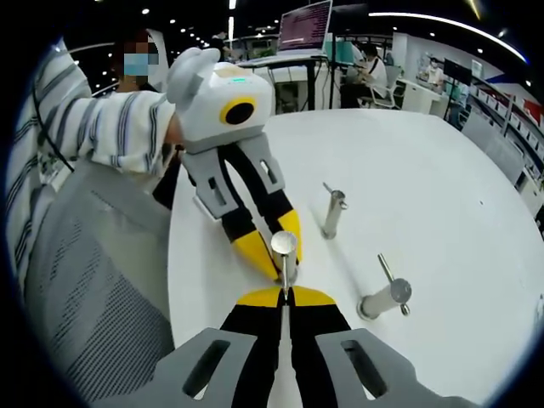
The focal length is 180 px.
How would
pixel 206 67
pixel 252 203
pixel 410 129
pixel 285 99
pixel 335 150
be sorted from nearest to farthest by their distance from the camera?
1. pixel 206 67
2. pixel 252 203
3. pixel 335 150
4. pixel 410 129
5. pixel 285 99

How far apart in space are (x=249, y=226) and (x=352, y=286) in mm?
118

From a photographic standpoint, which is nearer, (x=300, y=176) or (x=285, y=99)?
(x=300, y=176)

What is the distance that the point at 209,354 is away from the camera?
0.142 ft

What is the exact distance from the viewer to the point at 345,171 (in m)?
0.28

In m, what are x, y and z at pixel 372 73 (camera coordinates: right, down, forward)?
(1.061, -1.547, 1.438)

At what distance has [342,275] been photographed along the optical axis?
0.17m

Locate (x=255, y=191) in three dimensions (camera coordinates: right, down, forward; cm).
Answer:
(-2.3, -1.5, 16.8)

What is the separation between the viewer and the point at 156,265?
18.8 cm

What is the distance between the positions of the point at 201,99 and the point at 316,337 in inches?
5.55

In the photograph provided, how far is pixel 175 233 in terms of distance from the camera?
0.711 feet

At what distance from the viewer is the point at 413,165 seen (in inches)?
11.45

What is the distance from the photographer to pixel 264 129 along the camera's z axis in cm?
40.2

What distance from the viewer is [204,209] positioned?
0.14 metres

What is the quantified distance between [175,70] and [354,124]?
17.44 inches

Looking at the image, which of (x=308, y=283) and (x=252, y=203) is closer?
(x=308, y=283)

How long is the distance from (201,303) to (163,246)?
111 mm
